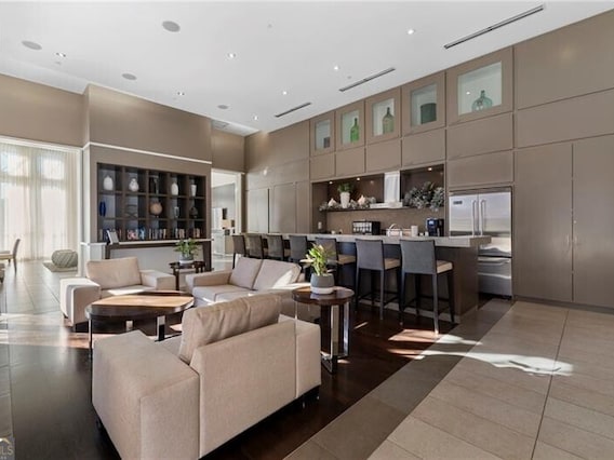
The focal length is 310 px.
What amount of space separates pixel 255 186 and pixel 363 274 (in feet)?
17.7

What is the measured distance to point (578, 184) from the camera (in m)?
4.39

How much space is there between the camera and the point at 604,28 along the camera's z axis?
4.18 m

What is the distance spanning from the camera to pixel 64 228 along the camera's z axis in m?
10.3

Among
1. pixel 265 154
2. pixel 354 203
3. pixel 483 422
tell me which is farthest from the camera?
pixel 265 154

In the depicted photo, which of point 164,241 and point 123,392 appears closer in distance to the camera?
point 123,392

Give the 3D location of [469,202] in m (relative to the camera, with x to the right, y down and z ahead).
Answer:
(2.70, -0.46, 5.28)

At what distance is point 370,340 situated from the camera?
337cm

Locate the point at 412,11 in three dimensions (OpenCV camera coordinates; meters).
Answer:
(1.29, -2.70, 3.87)

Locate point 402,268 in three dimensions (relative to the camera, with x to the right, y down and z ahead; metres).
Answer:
(1.20, 0.48, 3.97)

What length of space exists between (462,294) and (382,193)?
3362 mm

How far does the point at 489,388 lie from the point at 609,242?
326 cm

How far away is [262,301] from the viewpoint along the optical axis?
6.26ft

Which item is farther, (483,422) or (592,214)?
(592,214)

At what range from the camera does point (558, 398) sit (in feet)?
7.50

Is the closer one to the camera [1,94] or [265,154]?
[1,94]

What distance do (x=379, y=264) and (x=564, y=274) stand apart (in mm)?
2698

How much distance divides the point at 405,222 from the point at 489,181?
1.79 metres

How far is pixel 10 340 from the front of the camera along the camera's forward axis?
123 inches

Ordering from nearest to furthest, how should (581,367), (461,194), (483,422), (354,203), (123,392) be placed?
1. (123,392)
2. (483,422)
3. (581,367)
4. (461,194)
5. (354,203)

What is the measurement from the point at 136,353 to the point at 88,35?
15.1ft

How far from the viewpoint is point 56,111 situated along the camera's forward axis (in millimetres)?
6068

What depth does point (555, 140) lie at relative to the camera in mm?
4529
